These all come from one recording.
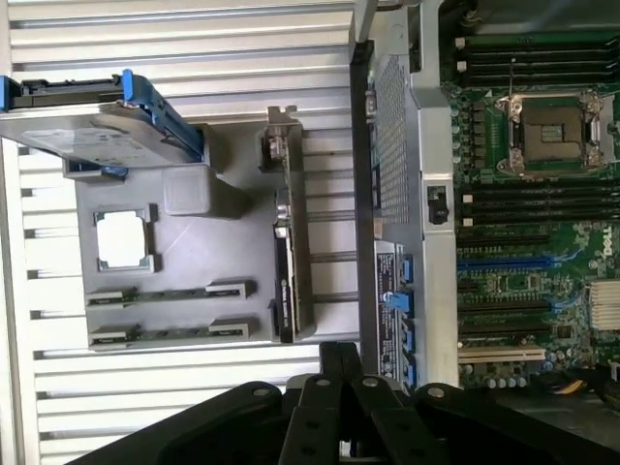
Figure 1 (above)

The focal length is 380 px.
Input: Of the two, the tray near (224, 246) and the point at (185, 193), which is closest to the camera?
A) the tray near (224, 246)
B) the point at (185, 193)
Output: B) the point at (185, 193)
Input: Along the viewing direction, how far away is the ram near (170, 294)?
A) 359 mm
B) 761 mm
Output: A) 359 mm
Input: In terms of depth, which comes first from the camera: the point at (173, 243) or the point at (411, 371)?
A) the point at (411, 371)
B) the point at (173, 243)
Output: A) the point at (411, 371)
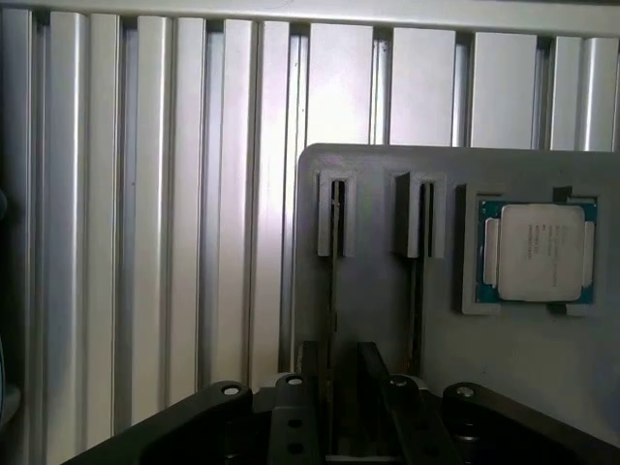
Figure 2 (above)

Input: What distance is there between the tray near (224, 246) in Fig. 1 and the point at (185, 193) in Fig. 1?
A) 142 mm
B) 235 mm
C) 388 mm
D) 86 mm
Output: A) 142 mm
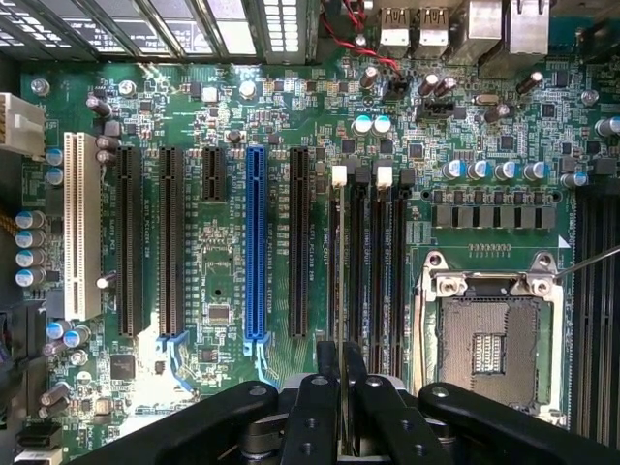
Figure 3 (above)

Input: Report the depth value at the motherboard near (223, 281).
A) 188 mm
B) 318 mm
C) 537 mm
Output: A) 188 mm
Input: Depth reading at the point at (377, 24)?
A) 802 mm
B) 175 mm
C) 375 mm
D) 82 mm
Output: B) 175 mm
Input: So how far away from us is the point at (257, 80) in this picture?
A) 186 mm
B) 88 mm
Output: A) 186 mm
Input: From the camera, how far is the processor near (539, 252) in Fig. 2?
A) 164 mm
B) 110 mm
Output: A) 164 mm
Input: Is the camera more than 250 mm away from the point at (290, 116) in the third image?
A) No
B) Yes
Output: A) No
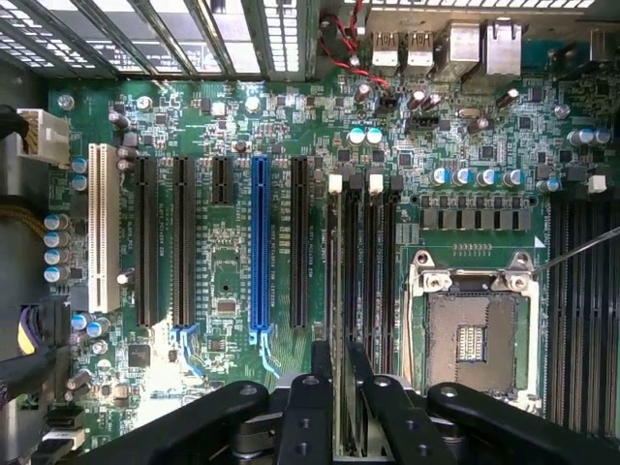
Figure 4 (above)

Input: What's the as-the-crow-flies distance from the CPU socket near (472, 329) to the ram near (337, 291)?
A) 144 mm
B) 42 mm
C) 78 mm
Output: C) 78 mm
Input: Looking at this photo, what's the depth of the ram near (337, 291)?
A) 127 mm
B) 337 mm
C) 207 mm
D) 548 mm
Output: C) 207 mm
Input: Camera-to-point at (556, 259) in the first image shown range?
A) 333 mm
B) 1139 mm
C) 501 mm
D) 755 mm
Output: A) 333 mm
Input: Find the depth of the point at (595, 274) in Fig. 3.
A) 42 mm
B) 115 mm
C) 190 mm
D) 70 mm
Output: C) 190 mm
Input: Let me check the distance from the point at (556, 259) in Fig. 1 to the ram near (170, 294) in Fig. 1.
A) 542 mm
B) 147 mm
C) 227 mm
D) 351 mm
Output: D) 351 mm
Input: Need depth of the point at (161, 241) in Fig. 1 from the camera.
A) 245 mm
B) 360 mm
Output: B) 360 mm
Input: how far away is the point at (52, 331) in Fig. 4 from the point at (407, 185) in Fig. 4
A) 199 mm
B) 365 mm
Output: A) 199 mm
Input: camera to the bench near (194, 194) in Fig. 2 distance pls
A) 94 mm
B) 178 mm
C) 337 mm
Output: B) 178 mm
